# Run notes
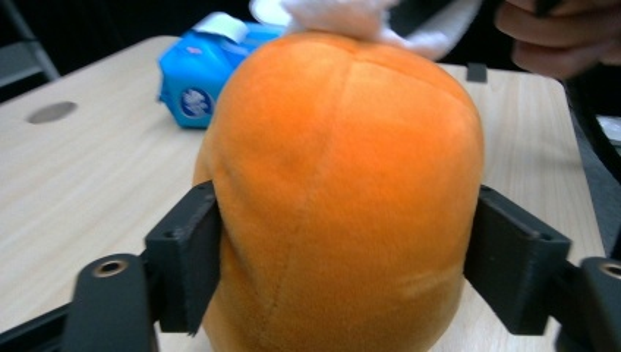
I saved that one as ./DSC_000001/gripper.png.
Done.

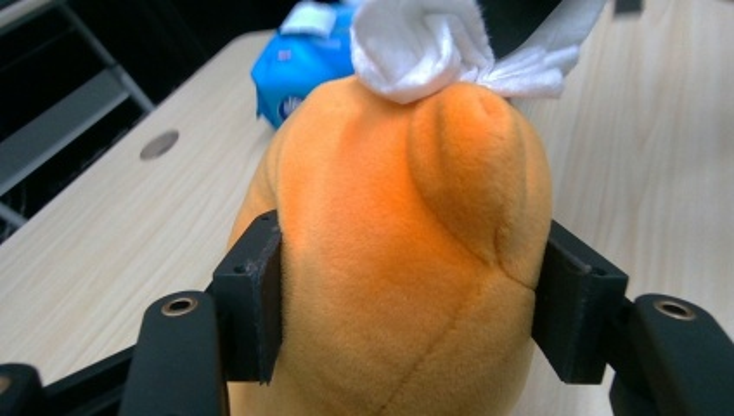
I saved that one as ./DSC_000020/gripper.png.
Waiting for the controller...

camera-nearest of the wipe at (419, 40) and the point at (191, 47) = The wipe at (419, 40).
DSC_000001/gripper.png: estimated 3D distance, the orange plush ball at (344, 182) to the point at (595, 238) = 210 mm.
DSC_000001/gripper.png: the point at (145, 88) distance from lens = 391 mm.
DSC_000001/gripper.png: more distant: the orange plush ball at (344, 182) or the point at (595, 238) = The point at (595, 238).
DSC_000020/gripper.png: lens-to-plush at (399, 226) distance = 73 mm.
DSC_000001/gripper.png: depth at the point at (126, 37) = 1354 mm.
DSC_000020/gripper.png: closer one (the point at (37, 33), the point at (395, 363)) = The point at (395, 363).
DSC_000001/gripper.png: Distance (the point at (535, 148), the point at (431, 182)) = 246 mm.
